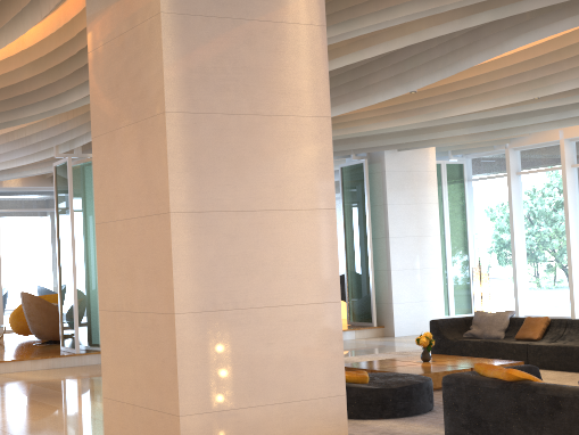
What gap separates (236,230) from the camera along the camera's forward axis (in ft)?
21.1

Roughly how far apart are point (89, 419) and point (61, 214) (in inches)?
274

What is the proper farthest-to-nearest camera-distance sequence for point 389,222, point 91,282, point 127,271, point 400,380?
point 389,222, point 91,282, point 400,380, point 127,271

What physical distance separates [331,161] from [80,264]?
1081 centimetres

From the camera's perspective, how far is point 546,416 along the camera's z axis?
7.12m

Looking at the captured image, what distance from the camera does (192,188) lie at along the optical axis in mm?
6288

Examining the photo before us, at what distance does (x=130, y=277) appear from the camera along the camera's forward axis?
265 inches

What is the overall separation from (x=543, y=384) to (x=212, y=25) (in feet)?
11.2

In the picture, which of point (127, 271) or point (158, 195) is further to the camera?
point (127, 271)

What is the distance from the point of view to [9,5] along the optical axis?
797cm

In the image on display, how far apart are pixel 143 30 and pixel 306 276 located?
1.93 metres

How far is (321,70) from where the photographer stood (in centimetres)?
687

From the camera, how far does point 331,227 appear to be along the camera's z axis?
6.84 m

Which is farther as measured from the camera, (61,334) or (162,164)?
(61,334)

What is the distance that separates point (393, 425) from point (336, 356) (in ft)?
8.67

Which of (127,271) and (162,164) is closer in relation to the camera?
(162,164)

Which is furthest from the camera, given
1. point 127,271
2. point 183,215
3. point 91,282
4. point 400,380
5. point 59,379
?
point 91,282

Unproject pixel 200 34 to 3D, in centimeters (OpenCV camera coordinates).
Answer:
(-57, -116, 639)

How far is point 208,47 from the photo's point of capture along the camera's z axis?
6.42 m

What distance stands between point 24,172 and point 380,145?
23.8ft

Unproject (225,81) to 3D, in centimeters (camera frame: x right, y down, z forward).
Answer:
(-41, -87, 647)

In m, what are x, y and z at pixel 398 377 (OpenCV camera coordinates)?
(1.07, 1.58, 10.10)

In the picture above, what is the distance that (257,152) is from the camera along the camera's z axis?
656 cm
